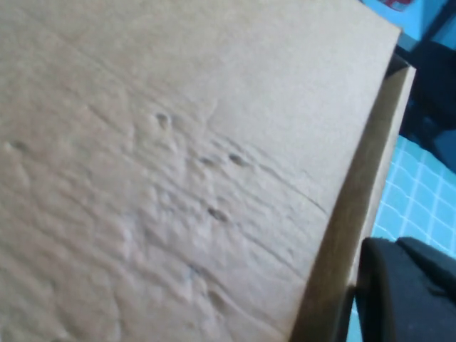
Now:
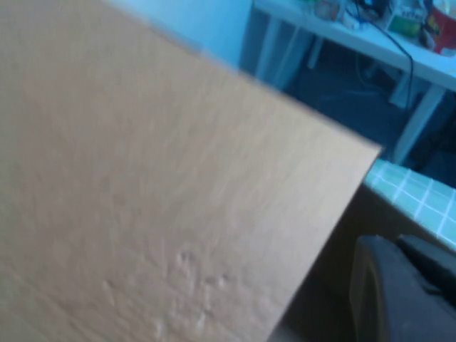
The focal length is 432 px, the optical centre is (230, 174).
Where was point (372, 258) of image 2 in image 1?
on the gripper
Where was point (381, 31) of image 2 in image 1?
out of view
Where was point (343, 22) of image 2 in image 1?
out of view
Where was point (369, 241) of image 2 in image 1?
on the gripper
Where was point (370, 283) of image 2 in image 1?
on the gripper
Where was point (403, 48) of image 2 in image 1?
out of view
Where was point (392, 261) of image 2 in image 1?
on the gripper
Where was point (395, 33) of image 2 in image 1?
out of view
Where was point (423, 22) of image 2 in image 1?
out of view
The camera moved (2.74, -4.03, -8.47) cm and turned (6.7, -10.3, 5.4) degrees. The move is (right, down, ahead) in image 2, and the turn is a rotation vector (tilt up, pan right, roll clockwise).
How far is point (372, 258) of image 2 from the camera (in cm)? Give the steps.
In image 1: it moves with the camera, so can't triangulate
Depth ≈ 10.1 cm
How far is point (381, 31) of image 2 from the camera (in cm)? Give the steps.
In image 1: out of view, so can't triangulate
Depth ≈ 112.2 cm
